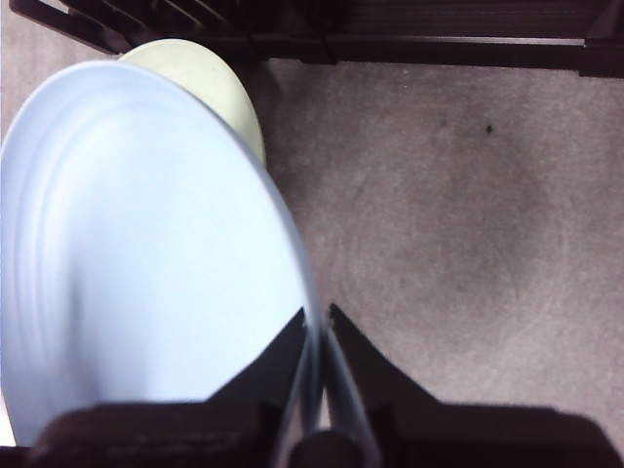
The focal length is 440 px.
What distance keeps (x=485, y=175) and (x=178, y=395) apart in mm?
181

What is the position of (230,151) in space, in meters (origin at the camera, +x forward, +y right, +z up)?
(0.148, -0.030, 0.027)

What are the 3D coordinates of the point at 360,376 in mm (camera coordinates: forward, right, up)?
(89, 8, -29)

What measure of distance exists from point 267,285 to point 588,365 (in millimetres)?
160

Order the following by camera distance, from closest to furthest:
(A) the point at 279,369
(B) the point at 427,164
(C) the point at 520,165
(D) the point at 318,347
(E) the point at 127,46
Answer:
(A) the point at 279,369 < (D) the point at 318,347 < (C) the point at 520,165 < (B) the point at 427,164 < (E) the point at 127,46

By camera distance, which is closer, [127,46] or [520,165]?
[520,165]

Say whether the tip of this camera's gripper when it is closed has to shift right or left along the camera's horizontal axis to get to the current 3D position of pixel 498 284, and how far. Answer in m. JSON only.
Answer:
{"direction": "right", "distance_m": 0.092}

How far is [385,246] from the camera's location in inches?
10.11

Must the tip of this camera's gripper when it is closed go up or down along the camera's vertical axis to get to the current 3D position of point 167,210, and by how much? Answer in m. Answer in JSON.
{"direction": "up", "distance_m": 0.035}

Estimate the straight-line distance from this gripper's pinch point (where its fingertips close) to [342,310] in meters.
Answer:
0.137

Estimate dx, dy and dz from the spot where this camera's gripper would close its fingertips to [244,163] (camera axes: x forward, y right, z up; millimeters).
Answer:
(11, -25, 49)

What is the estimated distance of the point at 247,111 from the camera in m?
0.273

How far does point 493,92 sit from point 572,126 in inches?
1.67

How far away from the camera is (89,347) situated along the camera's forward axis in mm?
211

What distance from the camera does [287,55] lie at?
0.285 meters

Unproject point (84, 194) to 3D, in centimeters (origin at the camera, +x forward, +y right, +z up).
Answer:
(19.9, -10.6, 1.7)

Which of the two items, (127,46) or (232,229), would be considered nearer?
(232,229)

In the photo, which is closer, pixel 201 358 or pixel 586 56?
pixel 201 358

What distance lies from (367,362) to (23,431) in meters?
0.197

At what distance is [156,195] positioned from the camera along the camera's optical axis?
0.582ft

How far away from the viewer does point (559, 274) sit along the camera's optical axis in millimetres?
214

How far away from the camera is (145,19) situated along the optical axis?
30.2 centimetres

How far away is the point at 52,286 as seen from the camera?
0.704 ft

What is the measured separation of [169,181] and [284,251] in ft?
0.198

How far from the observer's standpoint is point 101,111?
0.178 meters

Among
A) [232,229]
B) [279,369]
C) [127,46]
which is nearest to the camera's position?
[279,369]

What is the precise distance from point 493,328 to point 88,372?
201 millimetres
